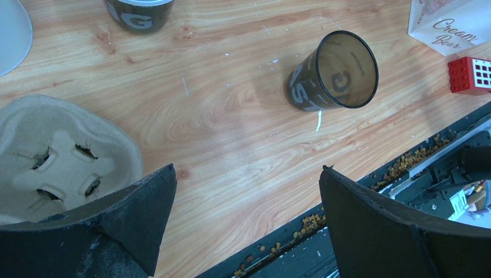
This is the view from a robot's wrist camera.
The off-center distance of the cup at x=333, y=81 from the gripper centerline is 11.7 cm right.
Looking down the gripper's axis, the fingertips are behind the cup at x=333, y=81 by 20.5 cm.
